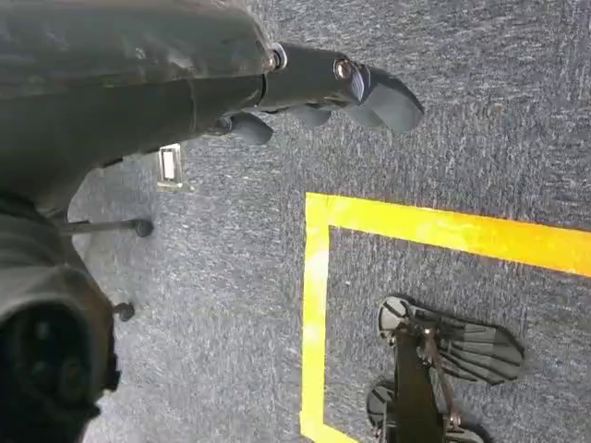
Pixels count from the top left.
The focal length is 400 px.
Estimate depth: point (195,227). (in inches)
38.8 in.
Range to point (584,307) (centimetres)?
I'd say 48.4 cm.
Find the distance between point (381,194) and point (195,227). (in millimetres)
About 517 mm.
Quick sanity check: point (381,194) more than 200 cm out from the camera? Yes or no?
no
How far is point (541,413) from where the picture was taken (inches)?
The depth is 21.1 in.
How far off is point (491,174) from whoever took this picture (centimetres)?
It's 53.3 cm away.
